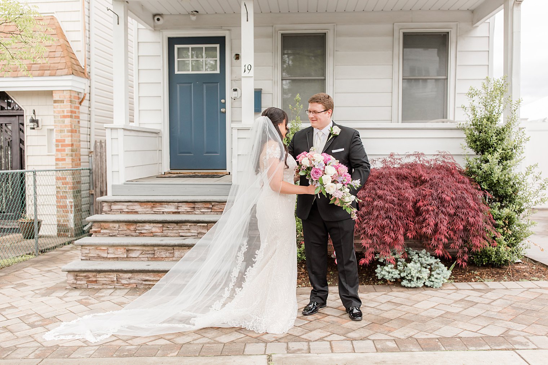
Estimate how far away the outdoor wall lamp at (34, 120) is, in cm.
803.1
